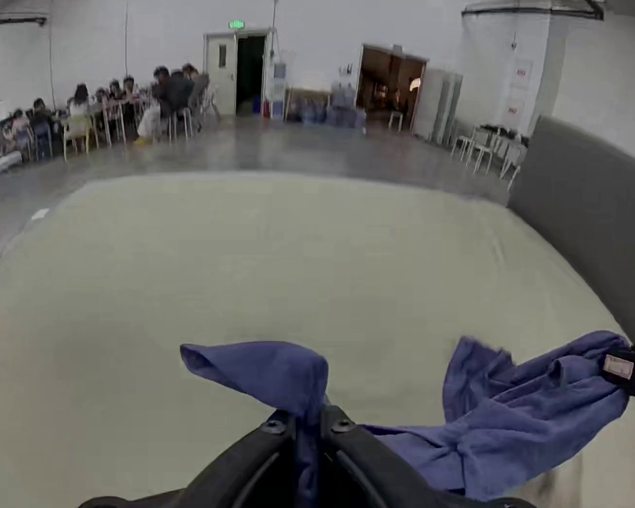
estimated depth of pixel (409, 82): 6.1 m
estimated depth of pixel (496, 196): 3.3 m
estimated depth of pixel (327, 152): 3.6 m
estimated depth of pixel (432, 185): 3.1 m
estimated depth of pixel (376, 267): 0.6 m
